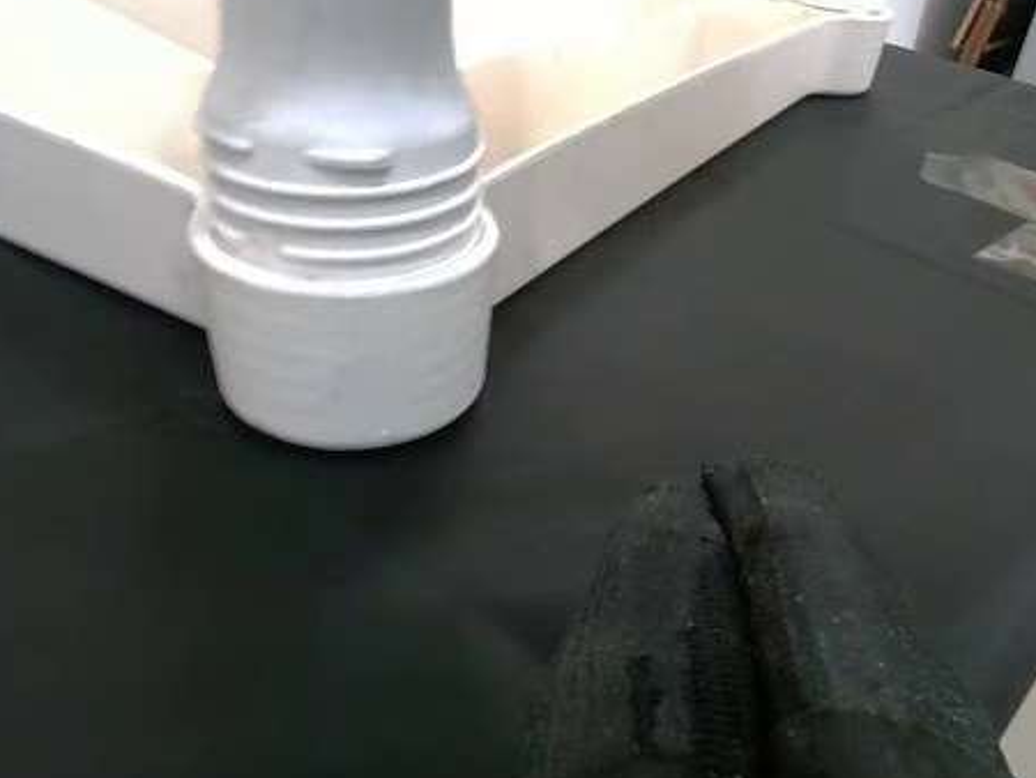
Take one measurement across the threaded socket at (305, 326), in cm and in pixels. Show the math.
Actual size: about 6.3 cm
Opposite edges: (205, 324), (488, 331)
Size in the image = sqrt((488 - 205)^2 + (331 - 324)^2) = 283 px
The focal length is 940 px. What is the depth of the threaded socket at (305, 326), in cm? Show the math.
Distance from the camera = focal length * actual size / size in the image = 940 * 6.3 / 283 = 20.9 cm
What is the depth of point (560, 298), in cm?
29.6
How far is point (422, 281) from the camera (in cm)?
20.2
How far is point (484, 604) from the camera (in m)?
0.188
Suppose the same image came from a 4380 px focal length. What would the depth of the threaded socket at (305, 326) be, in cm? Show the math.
Distance from the camera = focal length * actual size / size in the image = 4380 * 6.3 / 283 = 97.5 cm
